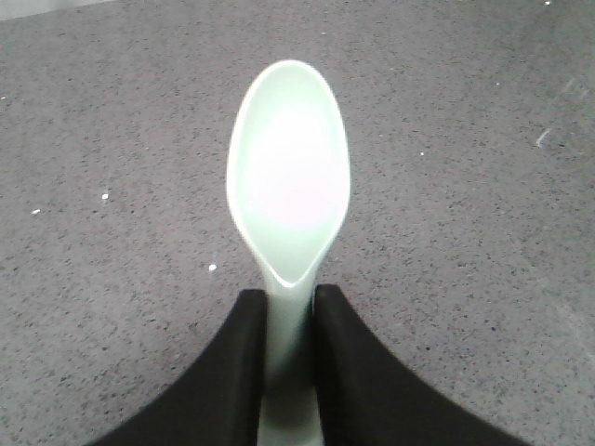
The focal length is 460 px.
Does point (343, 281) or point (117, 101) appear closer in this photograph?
point (343, 281)

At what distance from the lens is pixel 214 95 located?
0.473 m

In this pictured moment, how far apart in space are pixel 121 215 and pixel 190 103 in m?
0.139

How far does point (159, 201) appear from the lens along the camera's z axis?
405 mm

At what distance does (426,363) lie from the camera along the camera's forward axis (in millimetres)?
351

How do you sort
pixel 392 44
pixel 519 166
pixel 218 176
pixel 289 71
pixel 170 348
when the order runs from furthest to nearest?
pixel 392 44
pixel 519 166
pixel 218 176
pixel 170 348
pixel 289 71

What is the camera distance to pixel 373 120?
18.53 inches

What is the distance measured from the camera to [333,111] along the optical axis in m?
0.121

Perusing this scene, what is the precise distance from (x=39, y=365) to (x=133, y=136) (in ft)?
0.701

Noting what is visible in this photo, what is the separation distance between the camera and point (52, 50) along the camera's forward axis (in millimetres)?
490

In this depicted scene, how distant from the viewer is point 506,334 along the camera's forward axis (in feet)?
1.196

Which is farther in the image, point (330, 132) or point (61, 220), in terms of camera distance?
point (61, 220)

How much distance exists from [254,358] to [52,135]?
0.419 m

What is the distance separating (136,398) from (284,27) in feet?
1.362

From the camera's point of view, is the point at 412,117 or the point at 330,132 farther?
the point at 412,117

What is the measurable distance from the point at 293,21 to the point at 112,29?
0.204m

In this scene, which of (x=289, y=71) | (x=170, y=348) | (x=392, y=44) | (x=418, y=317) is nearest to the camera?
(x=289, y=71)

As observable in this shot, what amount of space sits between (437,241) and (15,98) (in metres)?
0.426

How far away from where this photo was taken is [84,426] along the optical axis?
31.3 cm

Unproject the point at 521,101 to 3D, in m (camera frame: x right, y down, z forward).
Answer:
(0.258, -0.109, 0.500)

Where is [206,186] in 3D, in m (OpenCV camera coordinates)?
(-0.071, -0.014, 0.416)

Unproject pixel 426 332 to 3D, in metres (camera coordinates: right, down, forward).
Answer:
(0.113, 0.103, 0.363)

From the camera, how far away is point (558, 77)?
52.4 centimetres
